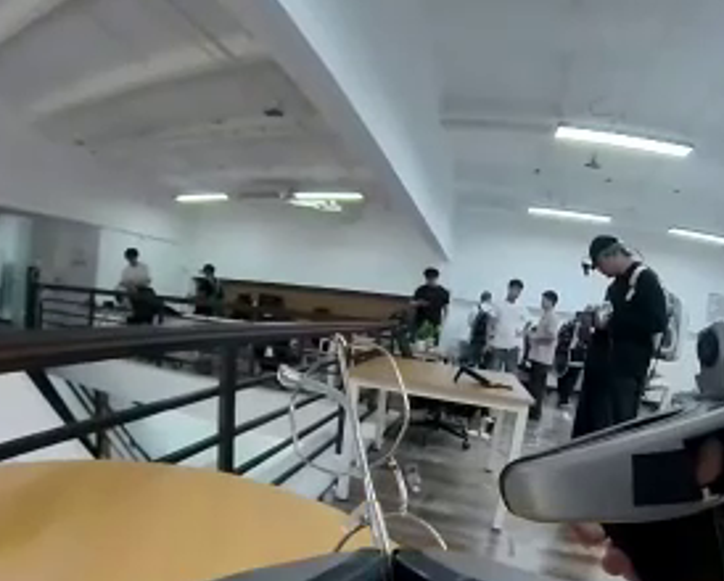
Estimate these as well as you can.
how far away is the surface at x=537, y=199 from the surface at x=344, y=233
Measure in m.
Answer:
3.16 metres
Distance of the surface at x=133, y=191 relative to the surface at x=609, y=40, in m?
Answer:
7.10 metres
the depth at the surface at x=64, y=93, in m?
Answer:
4.35 metres
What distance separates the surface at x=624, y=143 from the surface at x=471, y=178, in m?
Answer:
3.20 metres
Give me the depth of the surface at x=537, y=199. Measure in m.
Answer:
6.12 metres
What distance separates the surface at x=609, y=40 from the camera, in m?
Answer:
2.88 metres
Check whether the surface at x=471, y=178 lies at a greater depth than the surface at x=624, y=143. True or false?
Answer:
true
